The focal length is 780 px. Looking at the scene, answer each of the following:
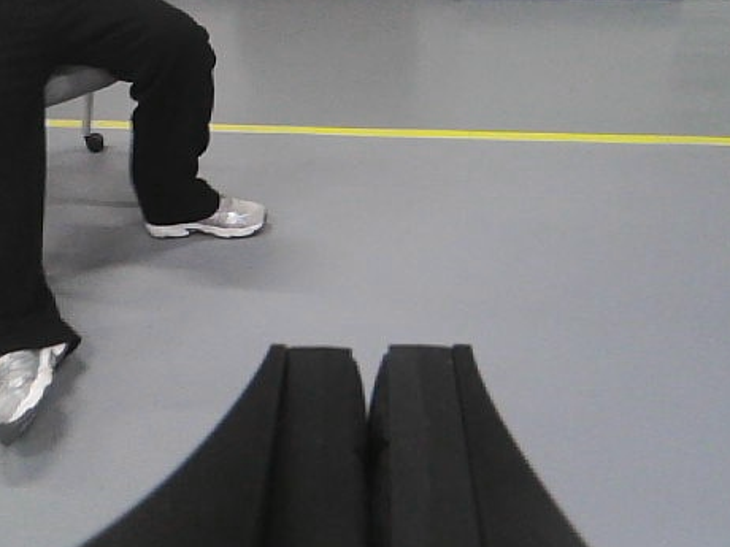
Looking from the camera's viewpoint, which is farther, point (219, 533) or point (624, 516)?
point (624, 516)

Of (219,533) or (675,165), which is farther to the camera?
(675,165)

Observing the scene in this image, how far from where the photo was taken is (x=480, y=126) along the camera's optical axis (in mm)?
2296

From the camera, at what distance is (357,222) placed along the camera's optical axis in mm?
1876

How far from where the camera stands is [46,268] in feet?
5.850

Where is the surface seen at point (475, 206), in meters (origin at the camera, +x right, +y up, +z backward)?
(0.269, 0.163, -1.902)

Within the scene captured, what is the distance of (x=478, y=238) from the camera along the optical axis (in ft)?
5.857

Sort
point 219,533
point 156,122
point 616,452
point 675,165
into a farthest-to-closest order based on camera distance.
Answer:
point 675,165
point 156,122
point 616,452
point 219,533

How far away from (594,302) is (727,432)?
1.216 ft

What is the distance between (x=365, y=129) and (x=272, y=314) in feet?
2.976

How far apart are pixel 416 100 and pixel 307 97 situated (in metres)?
0.366

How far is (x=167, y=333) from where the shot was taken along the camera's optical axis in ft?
5.147

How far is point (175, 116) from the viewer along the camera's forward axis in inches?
65.71

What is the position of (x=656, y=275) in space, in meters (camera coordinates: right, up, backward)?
(0.605, -0.002, -1.636)

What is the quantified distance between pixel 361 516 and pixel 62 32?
164.0 centimetres

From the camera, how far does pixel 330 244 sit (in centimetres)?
180.2

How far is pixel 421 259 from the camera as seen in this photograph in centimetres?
173.0

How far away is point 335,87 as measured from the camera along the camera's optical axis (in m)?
2.623

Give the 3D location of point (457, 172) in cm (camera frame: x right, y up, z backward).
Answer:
(24.6, 27.0, -205.8)

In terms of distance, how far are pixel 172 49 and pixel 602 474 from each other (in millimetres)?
1134

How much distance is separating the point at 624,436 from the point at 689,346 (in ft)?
0.900

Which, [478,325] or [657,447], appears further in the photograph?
[478,325]

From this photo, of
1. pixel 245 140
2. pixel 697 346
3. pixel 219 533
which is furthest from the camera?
pixel 245 140
